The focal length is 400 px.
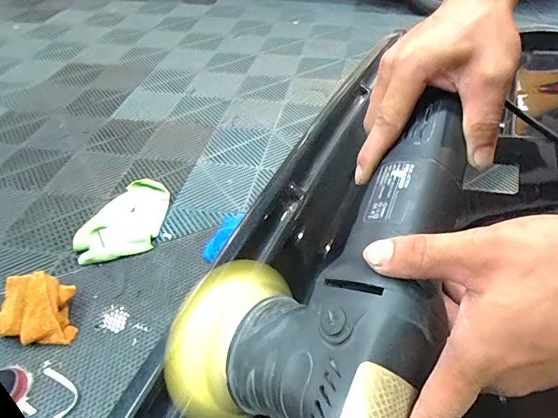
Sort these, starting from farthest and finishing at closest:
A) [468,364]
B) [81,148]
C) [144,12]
1. [144,12]
2. [81,148]
3. [468,364]

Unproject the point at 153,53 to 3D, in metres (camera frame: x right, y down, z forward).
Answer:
(-0.517, -0.644, 1.695)

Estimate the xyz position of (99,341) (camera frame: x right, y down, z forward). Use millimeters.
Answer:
(-354, 263, 817)

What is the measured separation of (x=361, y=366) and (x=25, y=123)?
5.107ft

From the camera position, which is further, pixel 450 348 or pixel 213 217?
pixel 213 217

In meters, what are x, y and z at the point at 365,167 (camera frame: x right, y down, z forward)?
(0.061, -0.030, 0.279)

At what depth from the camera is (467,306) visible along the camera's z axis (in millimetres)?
189

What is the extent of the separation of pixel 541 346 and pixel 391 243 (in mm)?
81

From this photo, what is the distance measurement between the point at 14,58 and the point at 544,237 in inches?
85.58

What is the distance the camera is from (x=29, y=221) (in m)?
1.092

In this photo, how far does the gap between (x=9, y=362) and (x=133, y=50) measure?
1.334 meters

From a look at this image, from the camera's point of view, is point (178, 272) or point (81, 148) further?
point (81, 148)

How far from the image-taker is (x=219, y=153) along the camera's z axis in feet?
4.046

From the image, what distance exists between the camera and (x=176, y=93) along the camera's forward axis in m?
1.464

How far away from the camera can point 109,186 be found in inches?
45.28

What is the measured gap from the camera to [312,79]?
1.538 metres

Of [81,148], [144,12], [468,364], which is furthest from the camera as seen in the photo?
[144,12]

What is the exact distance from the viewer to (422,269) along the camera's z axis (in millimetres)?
197

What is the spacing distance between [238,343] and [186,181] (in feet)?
3.105

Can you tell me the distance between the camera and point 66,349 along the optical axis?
0.807 metres

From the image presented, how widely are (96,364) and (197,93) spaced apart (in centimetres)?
99.9

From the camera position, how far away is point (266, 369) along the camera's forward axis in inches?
9.02

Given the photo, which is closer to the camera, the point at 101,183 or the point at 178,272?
the point at 178,272
